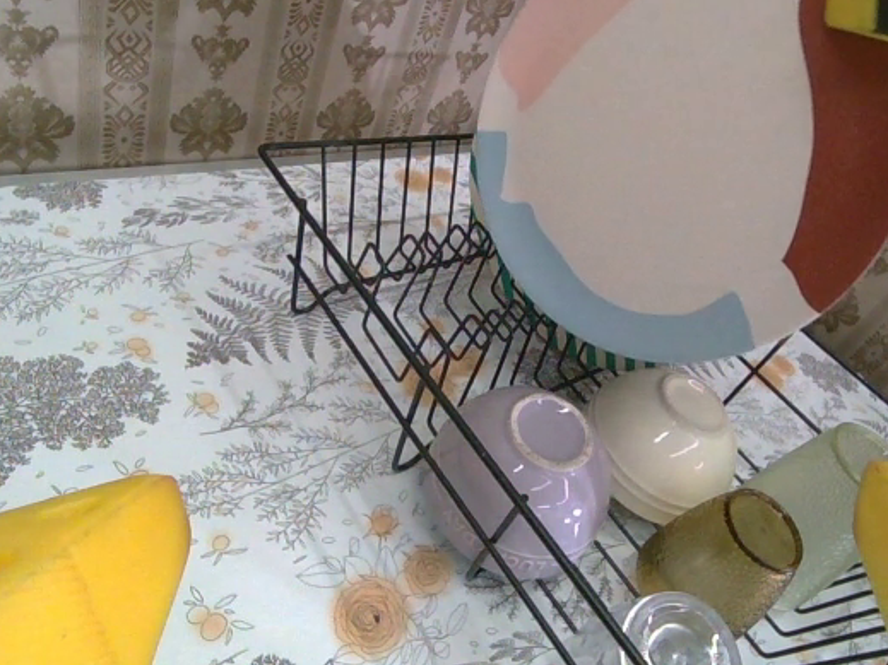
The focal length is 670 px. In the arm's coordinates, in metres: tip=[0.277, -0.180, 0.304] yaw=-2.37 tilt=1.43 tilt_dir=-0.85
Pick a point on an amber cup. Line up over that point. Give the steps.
Amber cup: at (716, 551)
Going straight down, the gripper lands: below the image
Gap right in the image ≈ 0.193 m
Gap up in the image ≈ 0.147 m
Image right, in the arm's axes = (cos(yaw), sin(yaw)) = (cos(-2.37), sin(-2.37)) = (-0.717, -0.697)
Image up, in the arm's axes = (-sin(yaw), cos(yaw)) = (0.697, -0.717)
Move = gap right × image right + gap up × image up = 0.193 × (-0.717, -0.697) + 0.147 × (0.697, -0.717) = (-0.036, -0.240) m
Target = tip + move = (0.277, -0.180) + (-0.036, -0.240) = (0.241, -0.420) m
Length of the move = √((-0.036)² + (-0.240)²) = 0.243 m
Lined up to begin with (within 0.02 m)? 0.243 ≥ 0.02, so no
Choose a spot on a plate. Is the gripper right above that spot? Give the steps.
Plate: at (697, 129)
Going straight down, the gripper lands: below the image
Gap right in the image ≈ 0.121 m
Gap up in the image ≈ 0.285 m
Image right, in the arm's axes = (cos(yaw), sin(yaw)) = (cos(-2.37), sin(-2.37)) = (-0.717, -0.697)
Image up, in the arm's axes = (-sin(yaw), cos(yaw)) = (0.697, -0.717)
Move = gap right × image right + gap up × image up = 0.121 × (-0.717, -0.697) + 0.285 × (0.697, -0.717) = (0.112, -0.289) m
Target = tip + move = (0.277, -0.180) + (0.112, -0.289) = (0.389, -0.469) m
Length of the move = √(0.112² + (-0.289)²) = 0.310 m
Lined up (within 0.02 m)? 0.310 ≥ 0.02, so no
